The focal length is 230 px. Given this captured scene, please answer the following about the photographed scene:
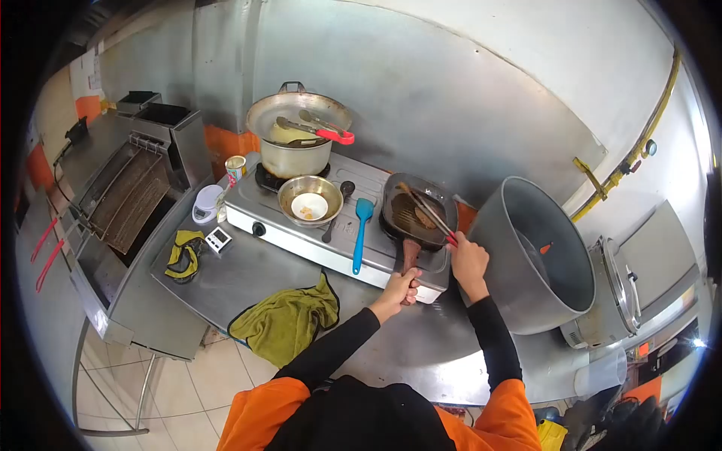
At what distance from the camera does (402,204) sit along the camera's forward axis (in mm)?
702

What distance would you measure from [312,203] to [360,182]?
0.20 metres

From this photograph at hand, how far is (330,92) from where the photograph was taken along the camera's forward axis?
0.70 metres

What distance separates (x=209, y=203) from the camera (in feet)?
2.10

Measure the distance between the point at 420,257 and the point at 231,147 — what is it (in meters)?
0.94

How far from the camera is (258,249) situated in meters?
0.63

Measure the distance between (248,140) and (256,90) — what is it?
234mm

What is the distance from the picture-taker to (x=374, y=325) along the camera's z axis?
413 millimetres

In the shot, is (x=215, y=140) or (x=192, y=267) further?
(x=215, y=140)

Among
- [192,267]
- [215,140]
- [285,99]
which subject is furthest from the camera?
[215,140]

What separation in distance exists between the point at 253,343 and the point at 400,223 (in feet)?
1.67

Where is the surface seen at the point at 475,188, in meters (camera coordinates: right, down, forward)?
(0.421, -0.149, 0.846)

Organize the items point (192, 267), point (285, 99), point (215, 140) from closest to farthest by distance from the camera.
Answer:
point (192, 267)
point (285, 99)
point (215, 140)

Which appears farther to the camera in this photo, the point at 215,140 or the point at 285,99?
the point at 215,140

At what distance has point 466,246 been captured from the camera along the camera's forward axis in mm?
465

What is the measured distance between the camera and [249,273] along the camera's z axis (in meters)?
0.59

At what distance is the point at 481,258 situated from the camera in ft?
1.46

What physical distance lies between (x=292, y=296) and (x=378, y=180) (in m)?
0.46

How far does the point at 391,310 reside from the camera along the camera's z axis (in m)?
0.43

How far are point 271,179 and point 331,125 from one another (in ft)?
0.92

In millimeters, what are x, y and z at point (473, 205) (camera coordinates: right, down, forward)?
(441, -90, 907)

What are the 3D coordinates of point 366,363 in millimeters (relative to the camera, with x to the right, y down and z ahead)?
(-7, 360, 530)
